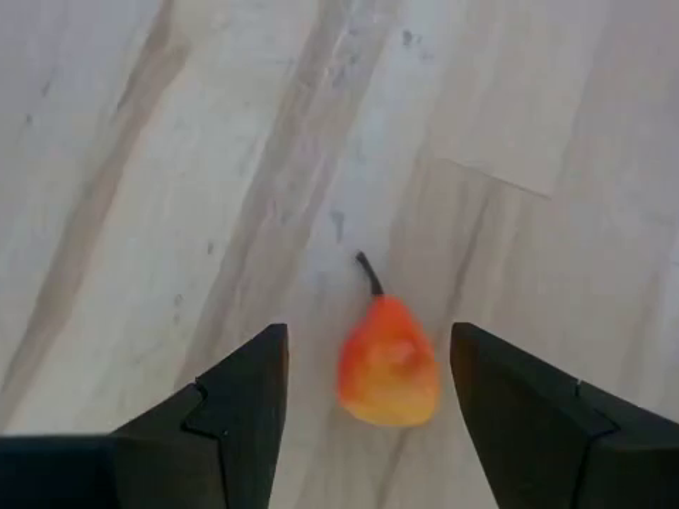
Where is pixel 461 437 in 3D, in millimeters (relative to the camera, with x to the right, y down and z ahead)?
(38, 58, 144)

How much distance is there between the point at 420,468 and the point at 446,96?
0.395 feet

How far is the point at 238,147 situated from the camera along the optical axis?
144mm

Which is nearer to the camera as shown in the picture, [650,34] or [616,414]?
[616,414]

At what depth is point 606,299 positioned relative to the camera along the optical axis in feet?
0.506

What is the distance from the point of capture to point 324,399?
14.0 centimetres

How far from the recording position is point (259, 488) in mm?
80

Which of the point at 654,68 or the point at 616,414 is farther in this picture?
the point at 654,68

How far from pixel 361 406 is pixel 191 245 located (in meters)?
0.069

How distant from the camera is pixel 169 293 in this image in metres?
0.137

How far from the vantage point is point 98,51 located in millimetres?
141

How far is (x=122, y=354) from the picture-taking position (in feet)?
0.440

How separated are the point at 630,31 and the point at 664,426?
15.8 cm

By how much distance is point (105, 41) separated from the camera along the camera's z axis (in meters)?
0.142

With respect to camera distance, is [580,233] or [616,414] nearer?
[616,414]

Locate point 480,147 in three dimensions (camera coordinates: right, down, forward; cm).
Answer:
(4.7, -3.6, 15.4)
